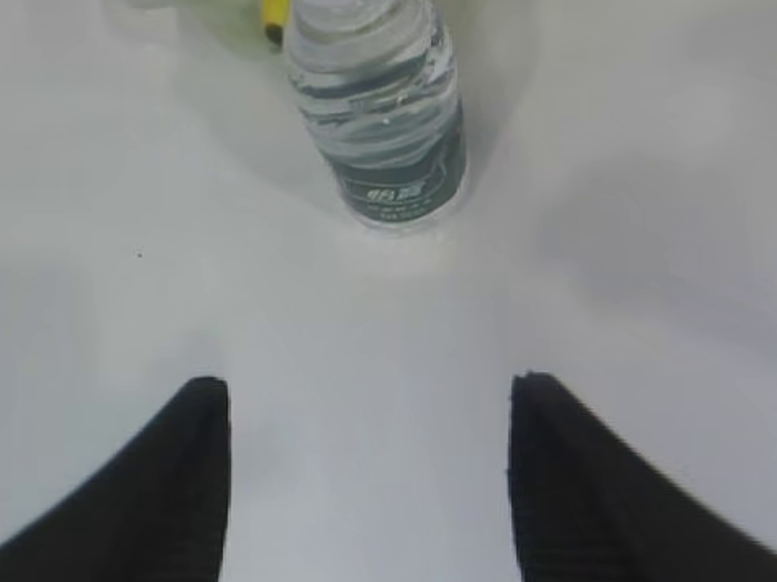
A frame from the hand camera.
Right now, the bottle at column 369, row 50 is 15.6 centimetres from the gripper tips.
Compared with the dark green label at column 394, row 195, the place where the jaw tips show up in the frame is lower.
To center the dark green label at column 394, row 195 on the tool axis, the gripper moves 1.3 centimetres to the right and 3.4 centimetres down.
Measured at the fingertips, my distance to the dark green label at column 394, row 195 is 20.6 centimetres.
